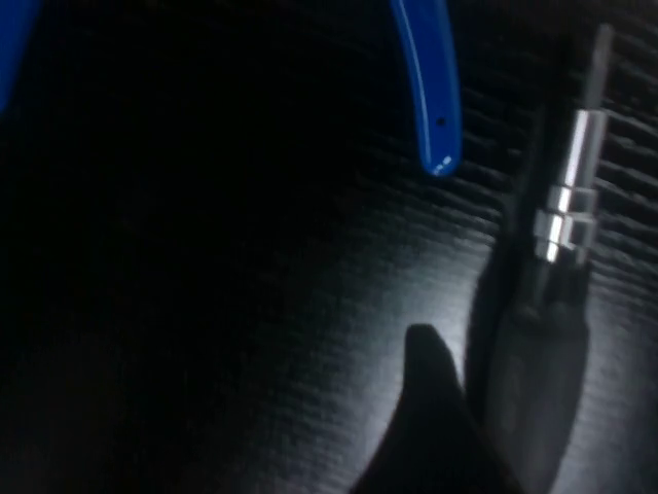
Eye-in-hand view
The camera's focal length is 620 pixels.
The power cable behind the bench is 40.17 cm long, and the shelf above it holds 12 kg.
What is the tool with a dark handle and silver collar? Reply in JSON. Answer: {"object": "screwdriver"}
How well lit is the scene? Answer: It is dimly lit, with much of the left side almost black.
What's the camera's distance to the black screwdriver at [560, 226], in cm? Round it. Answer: roughly 14 centimeters
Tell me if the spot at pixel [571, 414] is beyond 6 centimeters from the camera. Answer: yes
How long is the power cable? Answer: The power cable is 40.17 cm long.
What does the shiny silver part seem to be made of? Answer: Polished metal
